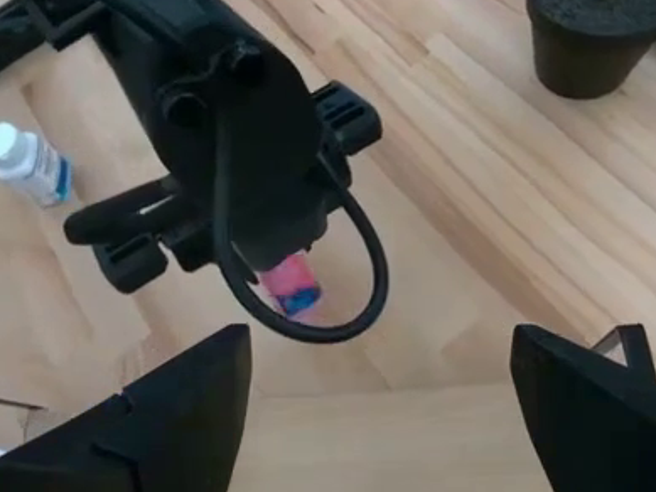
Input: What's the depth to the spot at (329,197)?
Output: 26.2 centimetres.
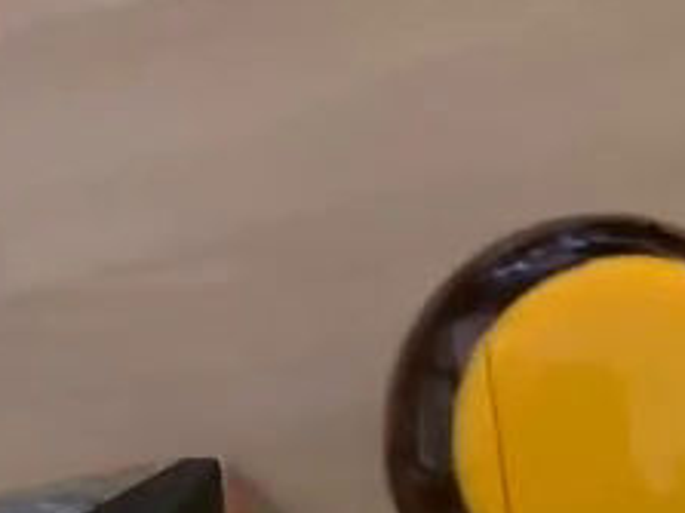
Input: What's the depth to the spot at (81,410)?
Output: 27.2 centimetres.
